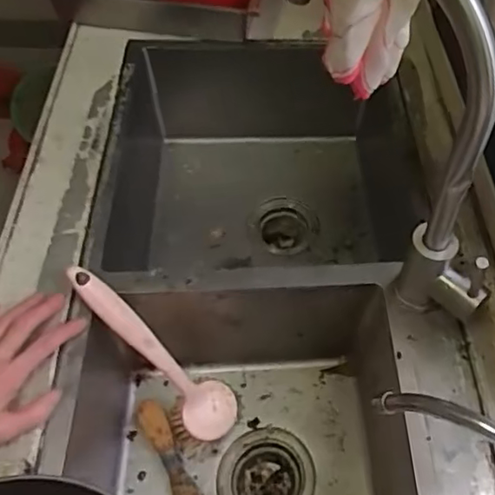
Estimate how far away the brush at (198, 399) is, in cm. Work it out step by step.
Edges: (79, 266), (218, 440)
Physical size across the view ≈ 24.4 cm
Size in the image = sqrt((218 - 79)^2 + (440 - 266)^2) = 223 px
Focal length ≈ 590 px
Depth = focal length * physical size / size in the image = 590 * 24.4 / 223 = 64.6 cm
